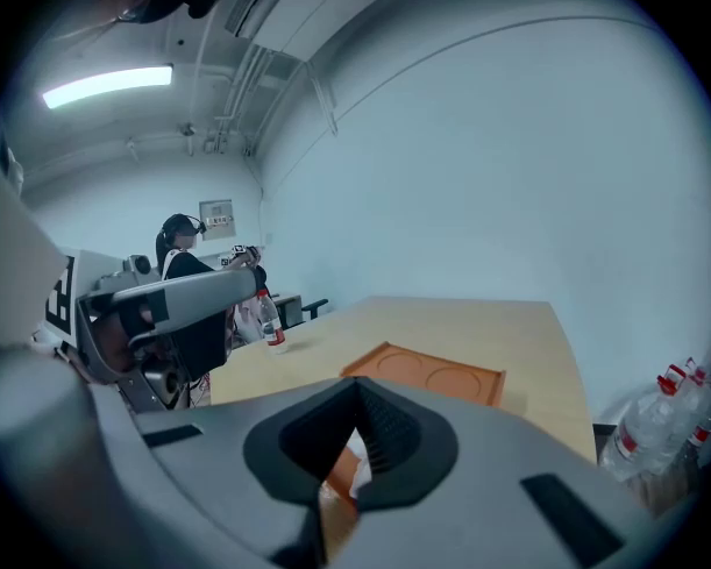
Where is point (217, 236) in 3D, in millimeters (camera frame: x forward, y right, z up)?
(2056, -1943, 678)

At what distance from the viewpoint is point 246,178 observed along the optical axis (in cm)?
223.4

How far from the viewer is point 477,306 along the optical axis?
0.690 metres

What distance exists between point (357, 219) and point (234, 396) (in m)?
1.214

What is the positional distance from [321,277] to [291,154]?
4.714 feet

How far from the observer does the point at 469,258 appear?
789 mm

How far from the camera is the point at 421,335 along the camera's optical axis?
0.556 meters

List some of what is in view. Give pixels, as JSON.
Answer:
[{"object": "box", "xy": [428, 372]}]

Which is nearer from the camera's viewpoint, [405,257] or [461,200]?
[461,200]

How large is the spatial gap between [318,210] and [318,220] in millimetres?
96

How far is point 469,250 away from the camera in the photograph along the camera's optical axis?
2.560 feet

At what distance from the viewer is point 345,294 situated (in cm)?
152.9

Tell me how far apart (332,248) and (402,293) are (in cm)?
74.1

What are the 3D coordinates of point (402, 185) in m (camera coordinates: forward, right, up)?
(0.944, 0.274, 0.585)

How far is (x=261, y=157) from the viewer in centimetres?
221.3

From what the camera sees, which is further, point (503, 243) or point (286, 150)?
point (286, 150)

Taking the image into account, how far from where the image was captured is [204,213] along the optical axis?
1902mm
